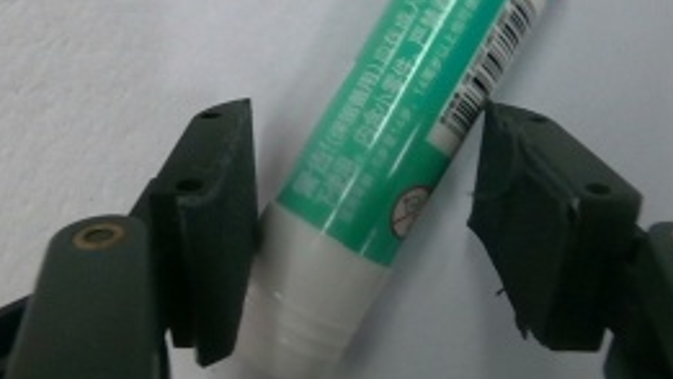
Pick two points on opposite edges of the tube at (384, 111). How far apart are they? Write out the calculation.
Actual size ≈ 2.3 cm
Endpoints: (340, 86), (454, 153)
Apparent size = √((454 − 340)² + (153 − 86)²) = 132 px
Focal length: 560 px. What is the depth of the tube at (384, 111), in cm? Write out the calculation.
Depth = focal length × actual size / apparent size = 560 × 2.3 / 132 = 9.8 cm
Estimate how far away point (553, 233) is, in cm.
7.9
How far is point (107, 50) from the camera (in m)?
0.12
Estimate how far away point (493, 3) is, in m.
0.10
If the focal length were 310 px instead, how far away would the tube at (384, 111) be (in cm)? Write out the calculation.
Depth = focal length × actual size / apparent size = 310 × 2.3 / 132 = 5.4 cm
